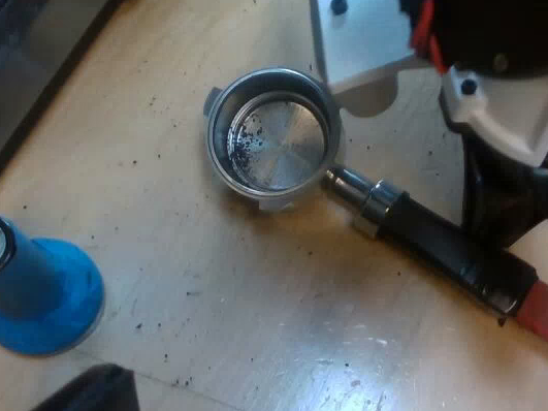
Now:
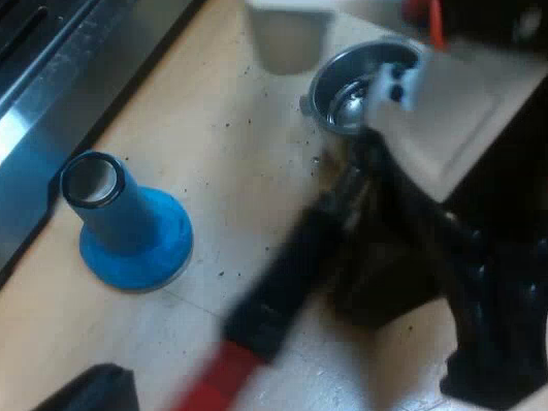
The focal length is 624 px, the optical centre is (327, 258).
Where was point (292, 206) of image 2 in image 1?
[212, 245]
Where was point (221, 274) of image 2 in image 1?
[139, 326]
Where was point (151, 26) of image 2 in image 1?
[39, 63]
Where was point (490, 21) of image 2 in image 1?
moved
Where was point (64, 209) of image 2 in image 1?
out of view
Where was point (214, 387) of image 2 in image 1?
out of view
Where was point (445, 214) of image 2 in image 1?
moved
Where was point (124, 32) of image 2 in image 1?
[8, 73]
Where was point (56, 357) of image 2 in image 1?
out of view
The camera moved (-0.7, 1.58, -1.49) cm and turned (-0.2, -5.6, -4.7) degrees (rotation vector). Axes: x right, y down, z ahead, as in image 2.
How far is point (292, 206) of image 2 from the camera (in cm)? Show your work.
Same point in image 1: (212, 245)
Lens distortion: small
Corrected for the turn = (212, 245) rotated by (0.2, 5.6, 4.7) degrees = (276, 236)
Shift in y = 236 - 206 = 30 px
Pixels from centre = 236 - 258 = -22 px
Depth = (focal length * move down - pixels from centre * move ahead) / shift = (624 * 1.58 - (-22) * (-1.49)) / 30 = (985.92 - 32.78) / 30 = 953.14 / 30 = 31.8 cm
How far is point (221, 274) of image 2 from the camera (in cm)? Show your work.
Same point in image 1: (139, 326)
Lens distortion: small
Corrected for the turn = (139, 326) rotated by (0.2, 5.6, 4.7) degrees = (199, 309)
Shift in y = 309 - 274 = 35 px
Pixels from centre = 309 - 258 = 51 px
Depth = (focal length * move down - pixels from centre * move ahead) / shift = (624 * 1.58 - 51 * (-1.49)) / 35 = (985.92 - (-75.99)) / 35 = 1061.91 / 35 = 30.3 cm
